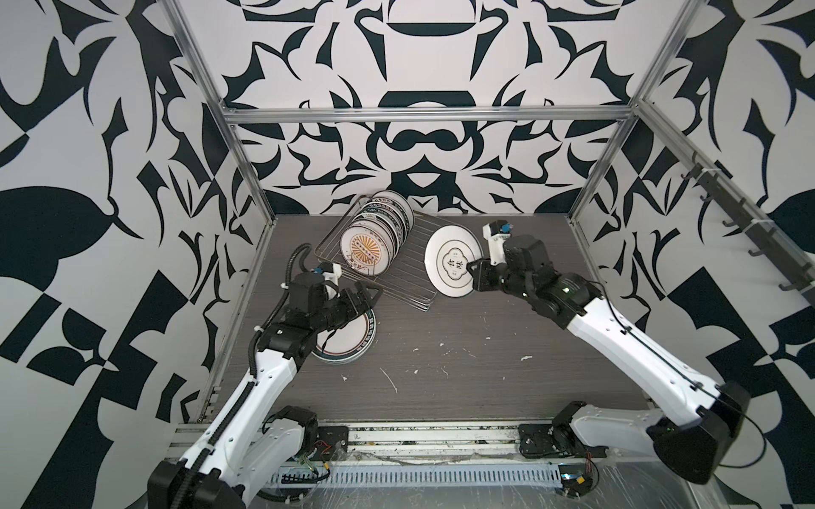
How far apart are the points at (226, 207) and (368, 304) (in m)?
0.626
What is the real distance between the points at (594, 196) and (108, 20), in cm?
137.2
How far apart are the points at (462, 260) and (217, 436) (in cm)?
55.6
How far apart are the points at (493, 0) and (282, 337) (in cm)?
86.1
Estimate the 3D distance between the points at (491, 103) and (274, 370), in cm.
88.6
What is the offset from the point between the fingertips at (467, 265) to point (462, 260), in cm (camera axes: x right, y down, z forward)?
-1.2, -1.2, 1.0
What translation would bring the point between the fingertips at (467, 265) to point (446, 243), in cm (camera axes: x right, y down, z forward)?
-4.6, -5.3, 4.2
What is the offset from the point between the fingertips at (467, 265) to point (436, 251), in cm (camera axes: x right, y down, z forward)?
-7.0, -3.2, 6.1
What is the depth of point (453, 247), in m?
0.781
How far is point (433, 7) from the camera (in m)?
0.756
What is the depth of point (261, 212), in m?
1.215
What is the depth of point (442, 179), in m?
1.148
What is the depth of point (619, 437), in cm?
54.5
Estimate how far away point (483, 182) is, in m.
1.169
